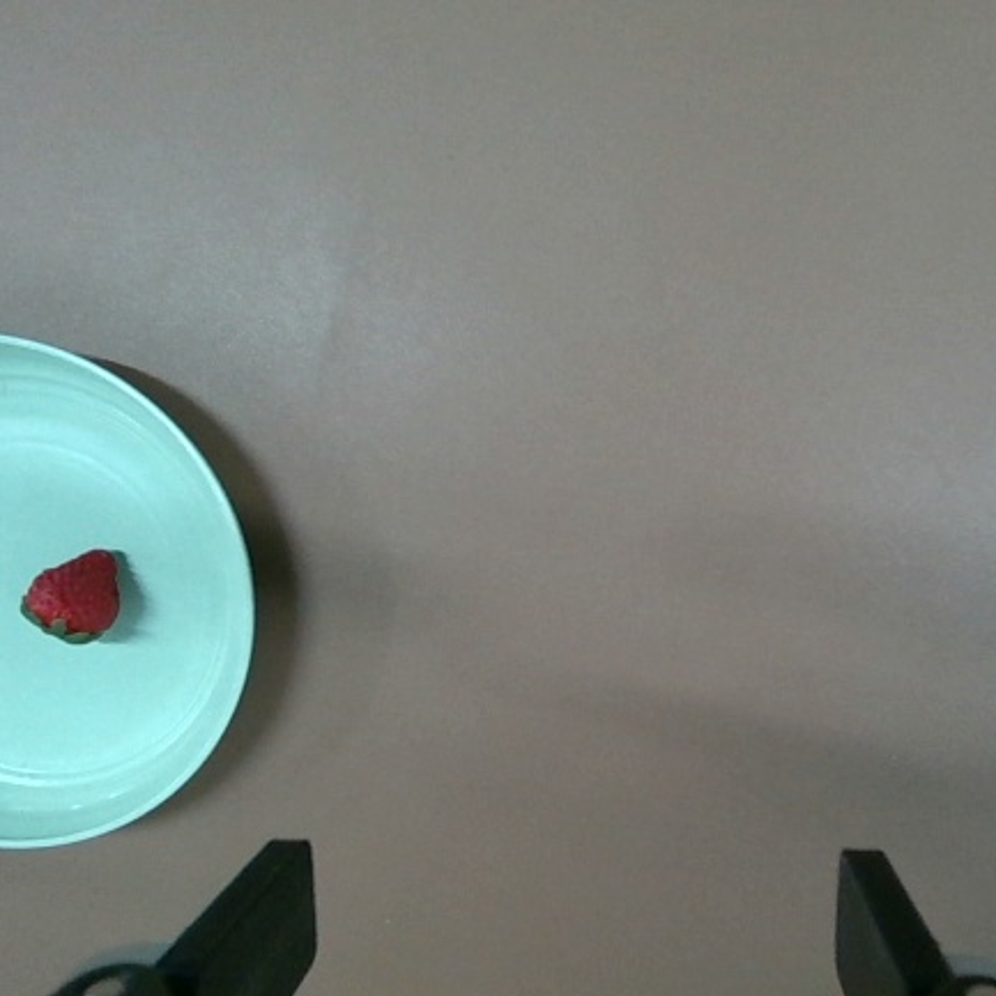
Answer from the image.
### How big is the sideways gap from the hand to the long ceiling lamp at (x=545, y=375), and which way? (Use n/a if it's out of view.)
n/a

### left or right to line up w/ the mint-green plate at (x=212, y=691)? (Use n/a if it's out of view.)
My answer: left.

